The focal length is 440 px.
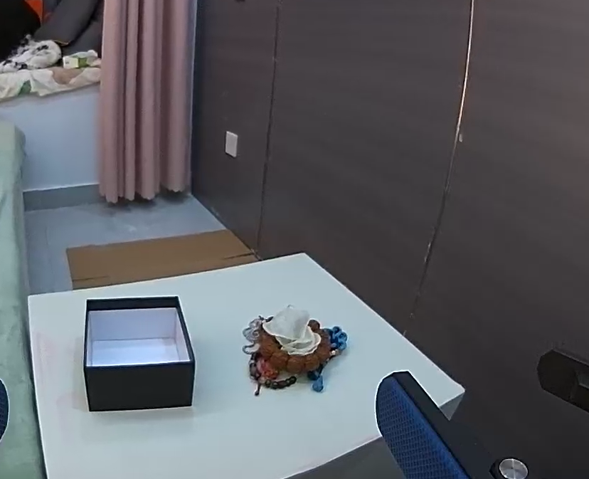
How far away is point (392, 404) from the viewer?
10.8 cm

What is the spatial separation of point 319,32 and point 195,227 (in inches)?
40.19

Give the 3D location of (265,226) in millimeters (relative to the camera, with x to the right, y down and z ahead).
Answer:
(-103, -46, 1579)

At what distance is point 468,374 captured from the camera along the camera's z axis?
2.895 ft

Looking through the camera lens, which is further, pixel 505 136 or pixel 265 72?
pixel 265 72

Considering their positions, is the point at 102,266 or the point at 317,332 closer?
the point at 317,332

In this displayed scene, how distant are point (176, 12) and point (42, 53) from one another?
0.672 meters

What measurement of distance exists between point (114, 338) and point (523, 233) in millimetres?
719

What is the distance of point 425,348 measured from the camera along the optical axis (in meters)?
0.991

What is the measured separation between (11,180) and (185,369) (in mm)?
866

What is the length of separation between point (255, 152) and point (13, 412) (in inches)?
52.32

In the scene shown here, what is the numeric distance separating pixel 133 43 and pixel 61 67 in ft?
1.197

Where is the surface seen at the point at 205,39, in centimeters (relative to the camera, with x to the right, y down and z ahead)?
(-35.9, -89.7, 178.9)

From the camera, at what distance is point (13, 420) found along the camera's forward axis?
0.335 m

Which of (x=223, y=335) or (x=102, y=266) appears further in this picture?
(x=102, y=266)

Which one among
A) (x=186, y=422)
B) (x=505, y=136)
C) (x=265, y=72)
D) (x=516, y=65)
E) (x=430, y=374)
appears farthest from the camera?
(x=265, y=72)

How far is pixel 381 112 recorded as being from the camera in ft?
3.377

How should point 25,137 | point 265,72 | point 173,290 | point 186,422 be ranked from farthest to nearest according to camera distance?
point 25,137
point 265,72
point 173,290
point 186,422

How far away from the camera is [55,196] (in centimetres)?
182.3

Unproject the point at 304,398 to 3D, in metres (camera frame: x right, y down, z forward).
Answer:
(0.016, 0.167, 0.447)

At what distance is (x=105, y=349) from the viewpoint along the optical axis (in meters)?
0.454

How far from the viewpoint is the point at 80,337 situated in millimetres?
466

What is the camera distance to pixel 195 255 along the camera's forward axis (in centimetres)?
162.0
